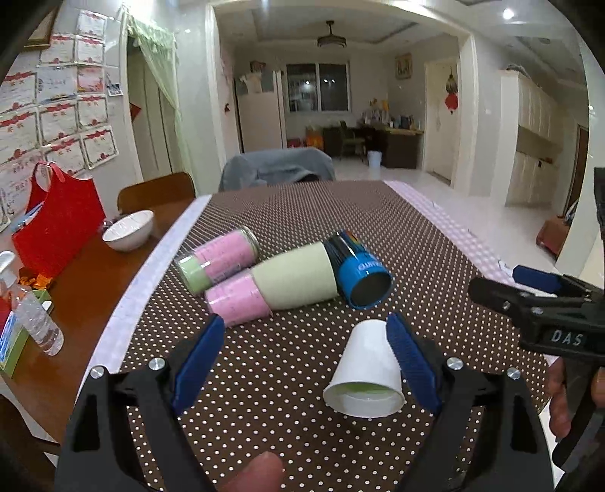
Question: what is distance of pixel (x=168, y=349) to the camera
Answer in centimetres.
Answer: Depth: 25.5 cm.

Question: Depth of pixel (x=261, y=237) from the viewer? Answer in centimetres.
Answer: Looks like 48.4 cm.

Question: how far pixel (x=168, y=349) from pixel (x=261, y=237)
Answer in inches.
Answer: Roughly 11.7 in.

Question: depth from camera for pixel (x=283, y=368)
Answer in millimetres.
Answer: Looks like 237 mm.

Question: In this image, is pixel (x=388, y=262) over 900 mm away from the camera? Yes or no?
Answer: no

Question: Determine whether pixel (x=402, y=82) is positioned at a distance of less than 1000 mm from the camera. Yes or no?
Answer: no

